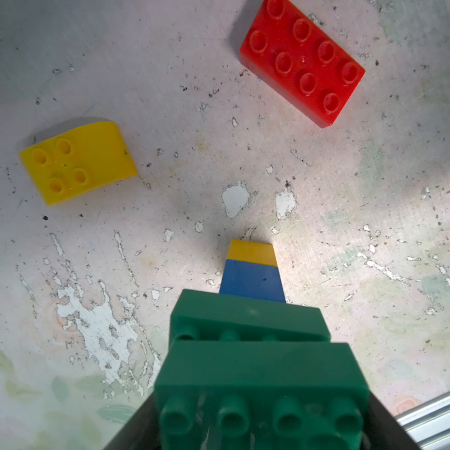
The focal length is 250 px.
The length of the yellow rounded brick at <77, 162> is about 58mm.
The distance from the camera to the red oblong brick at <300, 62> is 137mm.
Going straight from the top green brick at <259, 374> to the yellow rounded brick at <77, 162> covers 156mm.
